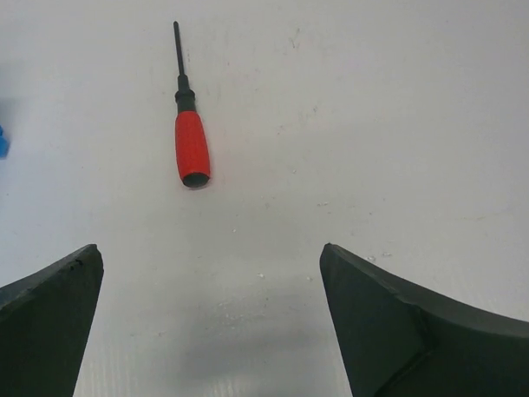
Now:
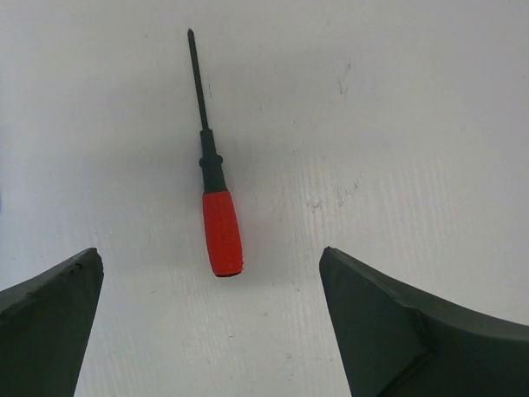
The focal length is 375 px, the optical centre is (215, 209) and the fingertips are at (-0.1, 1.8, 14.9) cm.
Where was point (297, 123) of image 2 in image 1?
[259, 69]
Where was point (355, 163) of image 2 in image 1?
[312, 93]
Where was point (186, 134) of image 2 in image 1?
[168, 84]
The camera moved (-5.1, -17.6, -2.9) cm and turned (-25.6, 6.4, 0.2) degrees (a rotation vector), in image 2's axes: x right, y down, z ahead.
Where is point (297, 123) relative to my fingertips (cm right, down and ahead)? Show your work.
Match in image 1: (259, 69)
Lens distortion: small
With the camera's turn undone = (259, 69) rotated by (25.6, -6.4, -0.2) degrees = (223, -178)
Disparity in y = -178 - 123 = -301 px
Pixels from centre = -178 - 209 = -387 px
Depth = (focal length * move down - pixels from centre * move ahead) / disparity = (375 * (-17.6) - (-387) * (-2.9)) / (-301) = (-6600 - 1122.3) / (-301) = -7722.3 / (-301) = 25.7 cm
Right of the camera = (x - centre x) * depth / focal length = (297 - 215) * 25.7 / 375 = 5.6 cm
Down from the camera = (y - centre y) * depth / focal length = (123 - 209) * 25.7 / 375 = -5.9 cm
Offset = (right, down, depth) - fingertips = (5.6, -5.9, 25.7) - (-0.1, 1.8, 14.9) = (5.7, -7.7, 10.8) cm
Would closing now pinch that exact spot? no
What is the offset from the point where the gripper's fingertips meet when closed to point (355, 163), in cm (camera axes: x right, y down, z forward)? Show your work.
Match in image 1: (312, 93)
Lens distortion: small
With the camera's turn undone = (312, 93) rotated by (25.6, -6.4, -0.2) degrees = (289, -131)
Disparity in y = -131 - 163 = -294 px
Pixels from centre = -131 - 209 = -340 px
Depth = (focal length * move down - pixels from centre * move ahead) / disparity = (375 * (-17.6) - (-340) * (-2.9)) / (-294) = (-6600 - 986) / (-294) = -7586 / (-294) = 25.8 cm
Right of the camera = (x - centre x) * depth / focal length = (355 - 215) * 25.8 / 375 = 9.6 cm
Down from the camera = (y - centre y) * depth / focal length = (163 - 209) * 25.8 / 375 = -3.2 cm
Offset = (right, down, depth) - fingertips = (9.6, -3.2, 25.8) - (-0.1, 1.8, 14.9) = (9.7, -5.0, 10.9) cm
Would closing now pinch that exact spot? no
